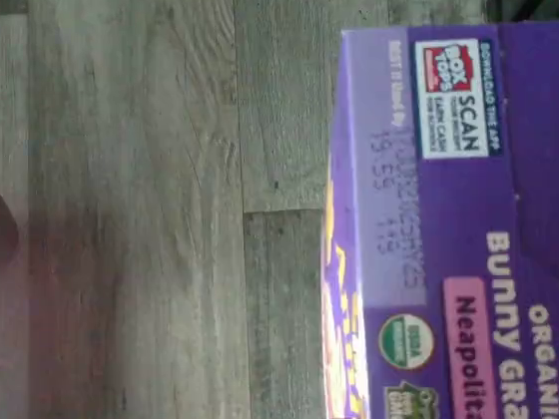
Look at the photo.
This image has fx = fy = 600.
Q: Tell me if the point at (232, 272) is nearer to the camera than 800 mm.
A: yes
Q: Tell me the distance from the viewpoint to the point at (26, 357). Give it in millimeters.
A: 545 mm
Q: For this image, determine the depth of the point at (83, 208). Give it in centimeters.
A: 55.6 cm
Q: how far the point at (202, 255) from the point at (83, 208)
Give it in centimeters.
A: 11.8 cm
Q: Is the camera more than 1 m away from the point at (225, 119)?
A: no
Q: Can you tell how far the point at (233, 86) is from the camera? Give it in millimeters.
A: 555 mm
